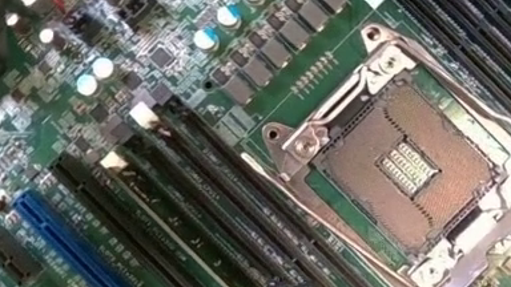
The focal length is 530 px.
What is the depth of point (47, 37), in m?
0.20
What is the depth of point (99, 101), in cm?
21.0
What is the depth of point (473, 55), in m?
0.20
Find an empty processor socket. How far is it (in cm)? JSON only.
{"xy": [410, 157], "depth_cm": 20.7}
